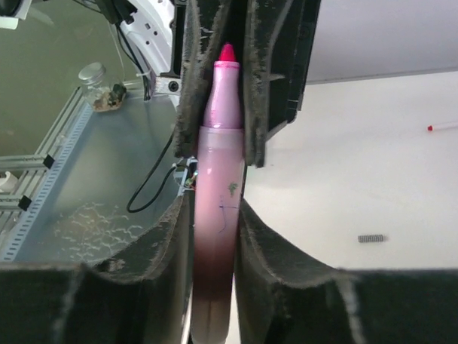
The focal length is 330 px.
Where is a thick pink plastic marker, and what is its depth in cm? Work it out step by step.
Location: (221, 157)
Opposite edges: (196, 193), (240, 196)
Apparent span = √((240 − 196)² + (196 − 193)²) = 44 px
True span ≈ 1.4 cm
Depth = focal length × true span ÷ apparent span = 330 × 1.4 ÷ 44 = 10.5 cm
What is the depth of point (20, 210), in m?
0.743
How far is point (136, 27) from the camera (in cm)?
46.7
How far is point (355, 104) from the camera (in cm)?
67.9
